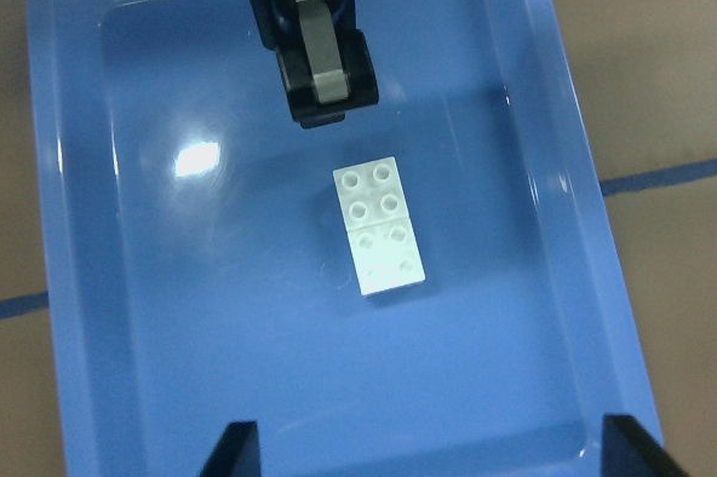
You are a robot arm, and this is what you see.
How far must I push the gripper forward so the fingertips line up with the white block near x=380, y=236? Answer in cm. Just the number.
11.8
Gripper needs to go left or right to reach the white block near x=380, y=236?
left
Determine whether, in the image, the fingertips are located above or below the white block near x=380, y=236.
below
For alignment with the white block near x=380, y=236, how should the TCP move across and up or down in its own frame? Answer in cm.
left: 1.4, up: 4.0
